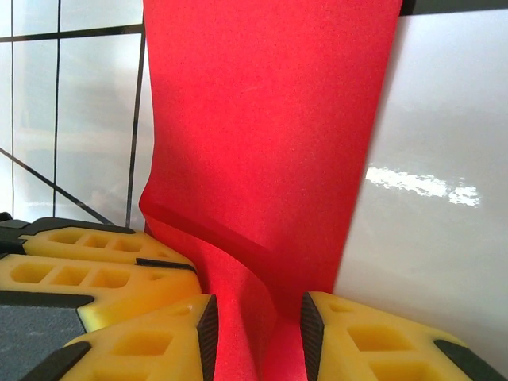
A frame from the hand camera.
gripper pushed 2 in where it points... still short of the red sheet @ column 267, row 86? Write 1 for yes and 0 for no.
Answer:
0
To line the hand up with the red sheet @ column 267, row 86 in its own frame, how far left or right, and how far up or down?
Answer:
right: 0.1 in, up: 2.3 in
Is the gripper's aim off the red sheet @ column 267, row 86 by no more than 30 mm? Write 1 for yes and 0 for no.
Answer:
0
